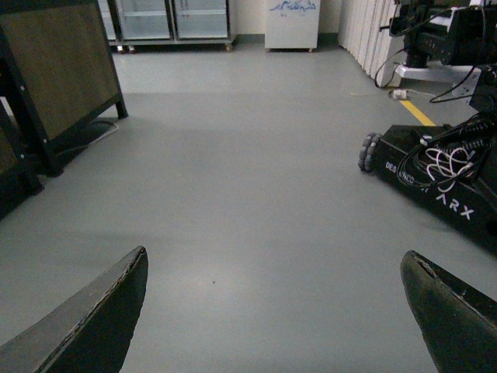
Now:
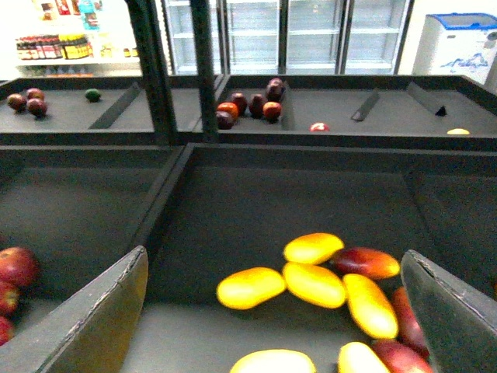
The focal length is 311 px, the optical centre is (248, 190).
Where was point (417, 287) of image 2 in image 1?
on the gripper
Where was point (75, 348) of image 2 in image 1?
on the gripper
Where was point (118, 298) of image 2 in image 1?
on the gripper
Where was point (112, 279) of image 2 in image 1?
on the gripper
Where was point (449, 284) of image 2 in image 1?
on the gripper
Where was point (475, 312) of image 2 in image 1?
on the gripper
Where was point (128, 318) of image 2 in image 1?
on the gripper
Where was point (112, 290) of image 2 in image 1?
on the gripper
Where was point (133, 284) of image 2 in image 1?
on the gripper
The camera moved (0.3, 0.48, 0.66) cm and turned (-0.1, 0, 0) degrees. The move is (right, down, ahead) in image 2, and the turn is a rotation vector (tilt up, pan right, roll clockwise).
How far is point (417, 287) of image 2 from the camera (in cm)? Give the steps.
In image 1: it moves with the camera, so can't triangulate
Estimated depth: about 9.2 cm
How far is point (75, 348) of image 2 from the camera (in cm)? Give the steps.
In image 1: it moves with the camera, so can't triangulate
Estimated depth: about 6.5 cm
